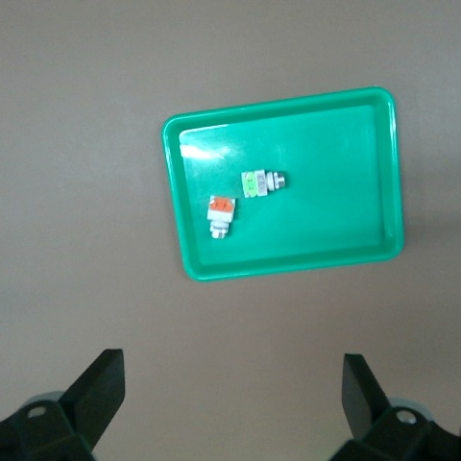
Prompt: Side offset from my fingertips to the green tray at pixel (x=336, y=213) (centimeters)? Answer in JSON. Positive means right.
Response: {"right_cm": 13.2}

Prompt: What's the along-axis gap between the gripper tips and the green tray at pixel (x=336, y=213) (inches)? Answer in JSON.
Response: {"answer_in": 16.6}

